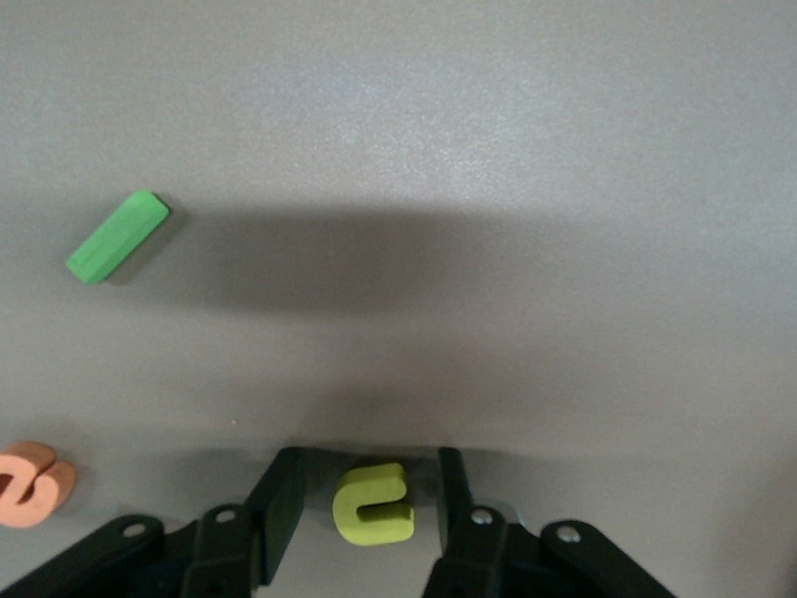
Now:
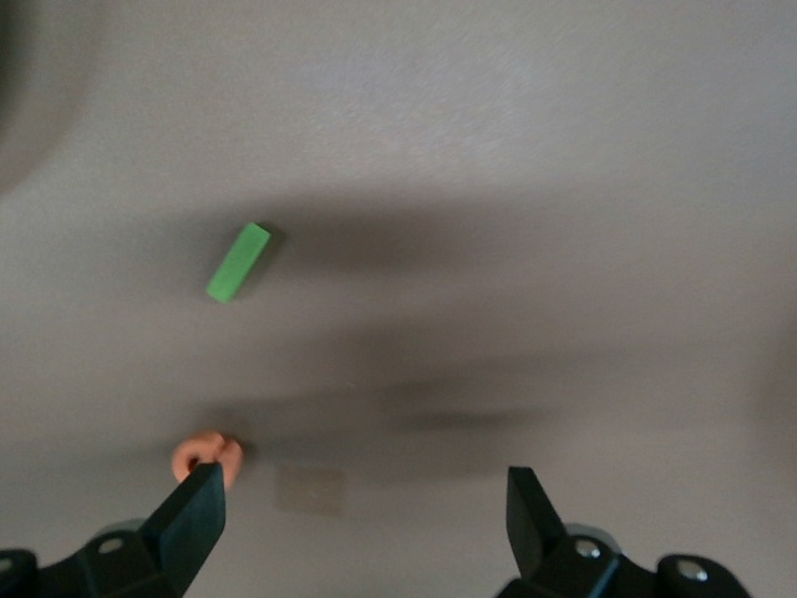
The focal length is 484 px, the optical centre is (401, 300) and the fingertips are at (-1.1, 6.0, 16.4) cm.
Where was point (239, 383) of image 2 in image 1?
[91, 389]
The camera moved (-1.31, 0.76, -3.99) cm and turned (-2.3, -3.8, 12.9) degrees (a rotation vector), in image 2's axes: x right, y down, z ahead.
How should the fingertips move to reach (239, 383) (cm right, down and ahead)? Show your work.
In image 1: (91, 389)
Lens distortion: small
Without the rotation = (91, 389) rotated by (2.3, 3.8, -12.9) degrees = (161, 427)
Shift in x = 161 - 239 = -78 px
Pixels from centre = 161 - 401 = -240 px
Depth = (focal length * move right - pixels from centre * move ahead) / shift = (484 * (-1.31) - (-240) * (-3.99)) / (-78) = (-634.04 - 957.6) / (-78) = -1591.64 / (-78) = 20.4 cm
Right of the camera = (x - centre x) * depth / focal length = (239 - 401) * 20.4 / 484 = -6.8 cm
Down from the camera = (y - centre y) * depth / focal length = (383 - 300) * 20.4 / 484 = 3.5 cm
Offset = (right, down, depth) - fingertips = (-6.8, 3.5, 20.4) - (-1.1, 6.0, 16.4) = (-5.7, -2.5, 4.0) cm
Between the fingers? no
